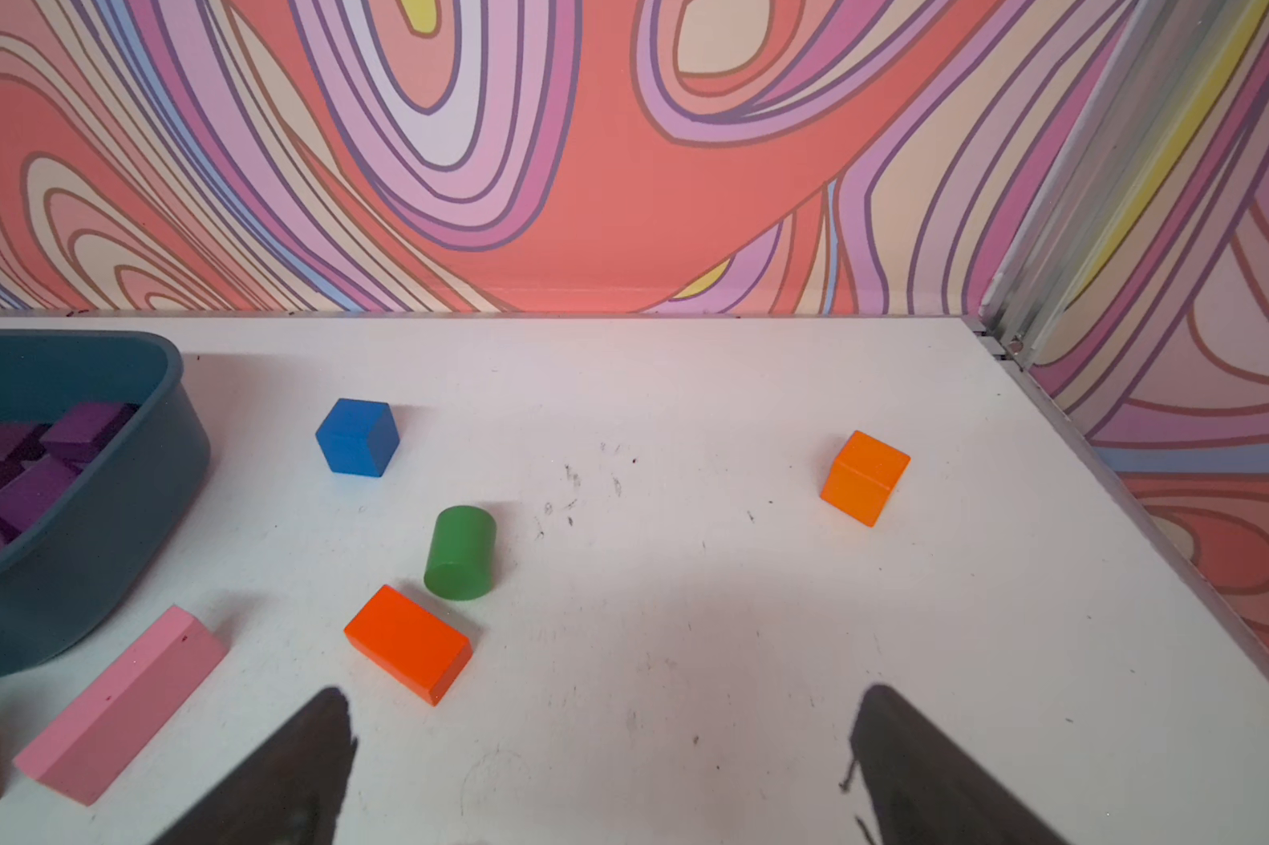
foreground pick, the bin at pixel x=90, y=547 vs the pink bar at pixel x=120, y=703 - The pink bar.
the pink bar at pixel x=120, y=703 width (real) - 31 millimetres.
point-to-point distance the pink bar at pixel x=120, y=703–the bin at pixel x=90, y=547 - 71 millimetres.
